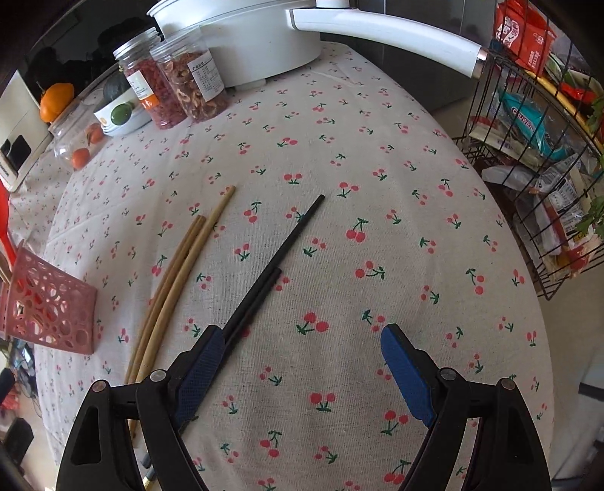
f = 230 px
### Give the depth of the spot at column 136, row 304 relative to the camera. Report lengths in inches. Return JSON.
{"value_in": 5.8}

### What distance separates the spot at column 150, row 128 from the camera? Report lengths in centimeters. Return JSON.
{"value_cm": 24.1}

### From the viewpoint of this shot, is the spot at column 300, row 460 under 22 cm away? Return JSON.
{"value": true}

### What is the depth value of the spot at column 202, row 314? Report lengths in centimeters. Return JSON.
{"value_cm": 13.9}

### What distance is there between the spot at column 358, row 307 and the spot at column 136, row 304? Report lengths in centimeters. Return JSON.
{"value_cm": 16.5}

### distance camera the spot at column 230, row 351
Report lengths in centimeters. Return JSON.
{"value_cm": 12.8}

